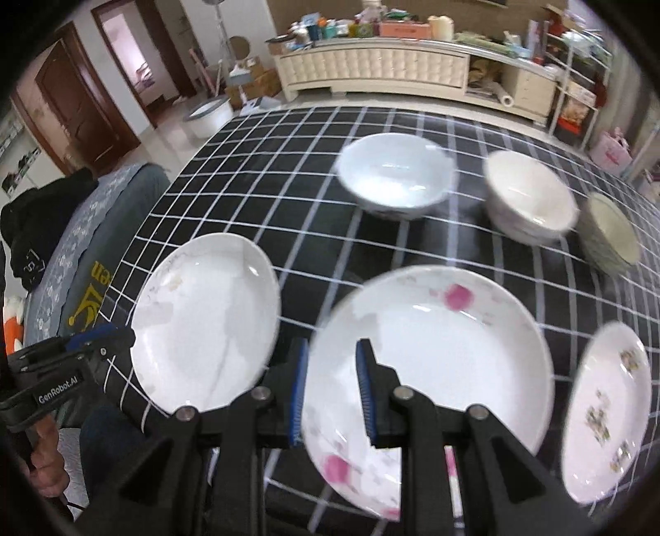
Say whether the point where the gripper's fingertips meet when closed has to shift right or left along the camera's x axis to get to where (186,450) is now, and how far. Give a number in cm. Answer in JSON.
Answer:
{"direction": "left", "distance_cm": 4.1}

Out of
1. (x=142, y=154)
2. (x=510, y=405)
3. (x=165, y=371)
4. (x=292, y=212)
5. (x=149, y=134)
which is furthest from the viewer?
(x=149, y=134)

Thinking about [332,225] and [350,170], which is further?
[332,225]

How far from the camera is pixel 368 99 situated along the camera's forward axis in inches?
47.25

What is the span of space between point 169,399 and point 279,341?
0.396ft

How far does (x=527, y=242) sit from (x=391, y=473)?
229 mm

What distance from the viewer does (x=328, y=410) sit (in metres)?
0.159

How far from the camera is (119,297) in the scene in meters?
0.268

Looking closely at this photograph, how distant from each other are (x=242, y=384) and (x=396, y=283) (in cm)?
14.0

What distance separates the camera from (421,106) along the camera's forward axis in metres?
1.098

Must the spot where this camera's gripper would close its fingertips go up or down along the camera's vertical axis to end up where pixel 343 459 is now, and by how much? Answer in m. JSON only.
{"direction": "down", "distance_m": 0.085}

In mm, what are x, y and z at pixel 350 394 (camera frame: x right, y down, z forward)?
(14, 83, 169)

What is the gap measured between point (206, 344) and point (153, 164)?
63.3 cm

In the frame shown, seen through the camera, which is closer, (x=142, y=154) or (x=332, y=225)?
(x=332, y=225)

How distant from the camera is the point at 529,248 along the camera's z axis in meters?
0.205

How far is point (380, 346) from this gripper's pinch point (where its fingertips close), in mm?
65

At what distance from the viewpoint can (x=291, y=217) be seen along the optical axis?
0.269 m

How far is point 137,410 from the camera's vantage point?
0.190 metres

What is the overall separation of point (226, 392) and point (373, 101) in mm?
1542

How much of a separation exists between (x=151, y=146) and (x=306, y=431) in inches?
101.68

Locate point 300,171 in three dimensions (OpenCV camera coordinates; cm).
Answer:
(-4.0, -14.1, 30.6)

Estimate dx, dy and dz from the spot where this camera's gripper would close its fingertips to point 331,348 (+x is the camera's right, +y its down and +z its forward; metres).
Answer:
(-0.001, 0.011, 0.042)

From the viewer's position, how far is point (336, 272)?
9.00 inches

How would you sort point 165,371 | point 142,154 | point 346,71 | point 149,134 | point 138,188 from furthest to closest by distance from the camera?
point 149,134 > point 142,154 > point 346,71 > point 138,188 > point 165,371

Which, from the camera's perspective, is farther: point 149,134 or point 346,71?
point 149,134

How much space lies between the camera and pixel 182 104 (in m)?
2.112

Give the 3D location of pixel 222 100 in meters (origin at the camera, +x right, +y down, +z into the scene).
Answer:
(-0.673, -1.105, 1.155)
